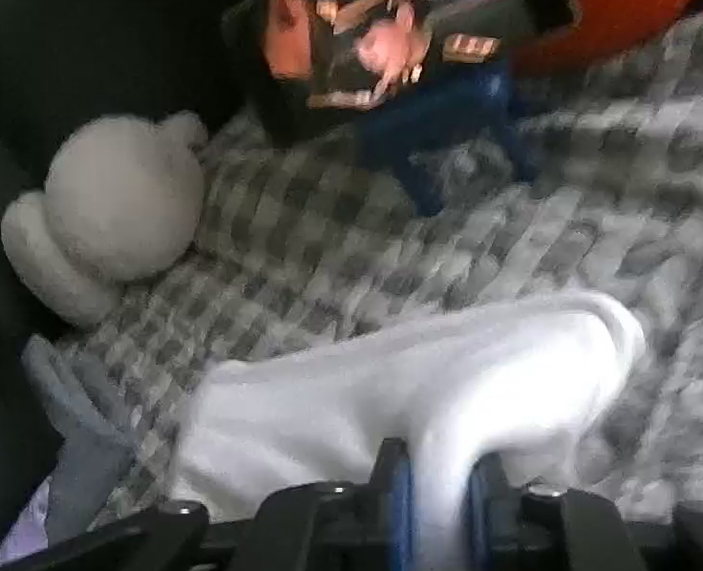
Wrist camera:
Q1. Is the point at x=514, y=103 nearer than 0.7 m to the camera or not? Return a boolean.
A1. True

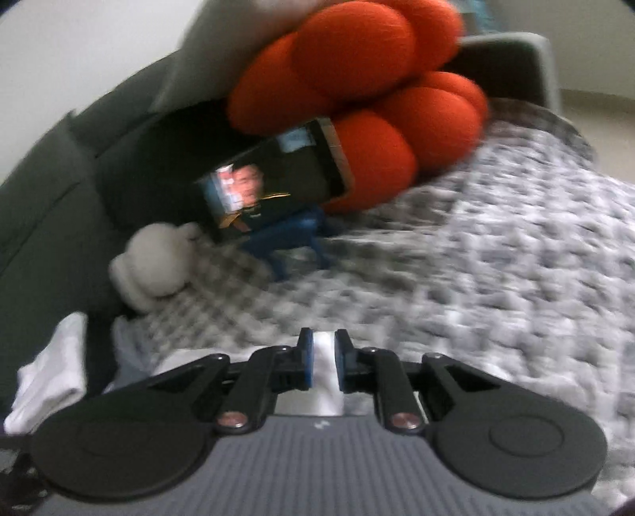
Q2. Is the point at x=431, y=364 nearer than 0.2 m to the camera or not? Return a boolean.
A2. True

